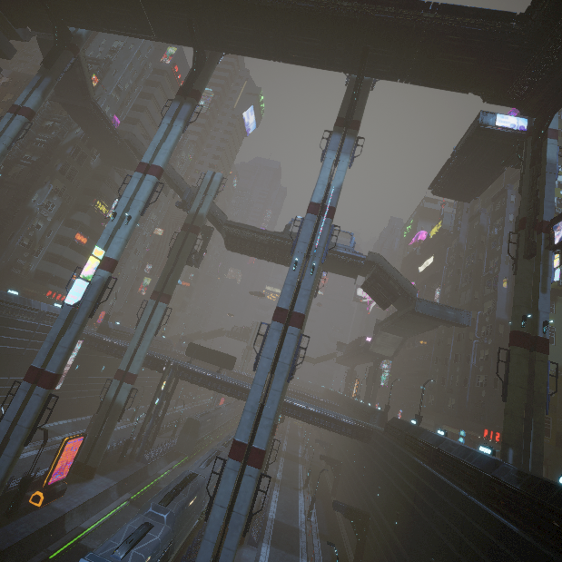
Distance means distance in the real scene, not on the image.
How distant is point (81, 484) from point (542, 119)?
5079 centimetres

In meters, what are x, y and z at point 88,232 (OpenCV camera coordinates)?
(-31.54, -7.86, 47.70)

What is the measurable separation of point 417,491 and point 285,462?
124 feet

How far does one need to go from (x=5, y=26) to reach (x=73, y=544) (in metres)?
51.5

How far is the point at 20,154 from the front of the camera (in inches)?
1639

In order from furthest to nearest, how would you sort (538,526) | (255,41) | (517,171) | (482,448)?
(517,171) > (255,41) > (482,448) > (538,526)

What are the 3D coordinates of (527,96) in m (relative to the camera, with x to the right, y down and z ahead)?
(19.41, -14.53, 23.02)

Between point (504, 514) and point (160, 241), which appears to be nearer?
point (504, 514)

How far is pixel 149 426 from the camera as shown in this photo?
117 ft

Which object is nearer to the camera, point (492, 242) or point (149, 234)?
point (492, 242)

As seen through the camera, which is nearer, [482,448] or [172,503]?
[482,448]

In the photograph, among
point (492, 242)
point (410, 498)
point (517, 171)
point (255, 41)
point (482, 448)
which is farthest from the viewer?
point (517, 171)

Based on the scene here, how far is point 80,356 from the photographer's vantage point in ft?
130

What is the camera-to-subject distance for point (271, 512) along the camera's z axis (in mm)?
32878

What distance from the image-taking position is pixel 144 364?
1517 inches

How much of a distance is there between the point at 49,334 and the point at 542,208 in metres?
38.2

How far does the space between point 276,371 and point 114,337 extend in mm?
37951

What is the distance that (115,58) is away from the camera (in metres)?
47.9

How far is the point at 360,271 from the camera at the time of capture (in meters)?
38.1

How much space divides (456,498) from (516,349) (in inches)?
396

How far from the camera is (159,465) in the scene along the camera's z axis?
37170 mm

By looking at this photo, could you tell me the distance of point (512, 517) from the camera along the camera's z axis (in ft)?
42.5

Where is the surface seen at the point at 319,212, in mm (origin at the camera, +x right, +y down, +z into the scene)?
(3127, -5581, 23902)
